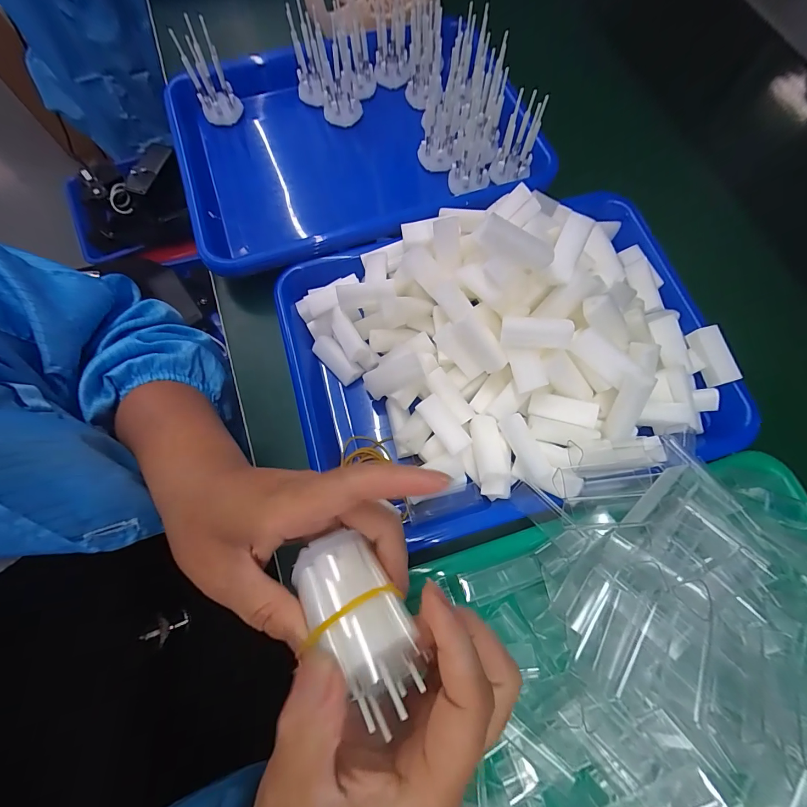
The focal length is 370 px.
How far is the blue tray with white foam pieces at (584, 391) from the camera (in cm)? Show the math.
Endpoints: (307, 455), (717, 326)
True span ≈ 33.3 cm
Span in the image = √((717 - 307)² + (455 - 326)²) = 430 px
Distance = focal length × true span / span in the image = 370 × 33.3 / 430 = 28.7 cm
